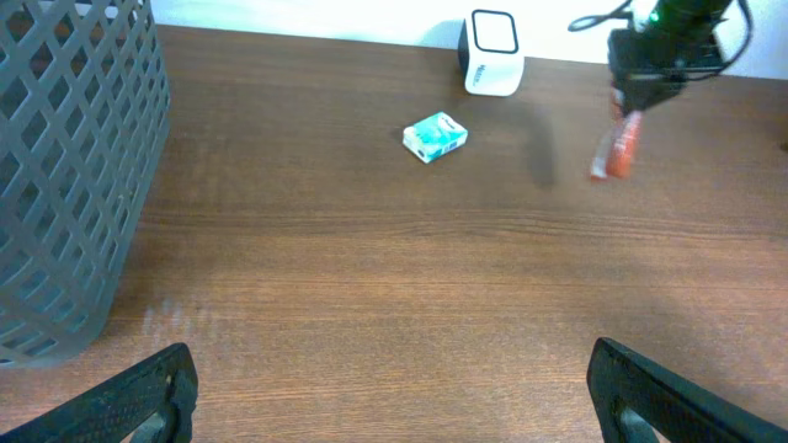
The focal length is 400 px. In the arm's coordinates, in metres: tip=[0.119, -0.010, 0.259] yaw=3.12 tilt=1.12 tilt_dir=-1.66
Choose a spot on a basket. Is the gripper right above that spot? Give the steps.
Basket: at (83, 78)
Spot straight below the gripper: below the picture
Error right in the picture: about -0.209 m
Error up in the picture: about 0.218 m
Picture right, in the arm's axes = (cos(yaw), sin(yaw)) = (cos(3.12), sin(3.12)) = (-1.000, 0.022)
Picture up, in the arm's axes = (-sin(yaw), cos(yaw)) = (-0.022, -1.000)
Move = error right * picture right + error up * picture up = -0.209 * (-1.000, 0.022) + 0.218 * (-0.022, -1.000) = (0.204, -0.223) m
New position = tip + move = (0.119, -0.010) + (0.204, -0.223) = (0.323, -0.233) m
Length of the move = sqrt(0.204^2 + (-0.223)^2) = 0.302 m
Lined up (within 0.02 m)? 0.302 >= 0.02, so no
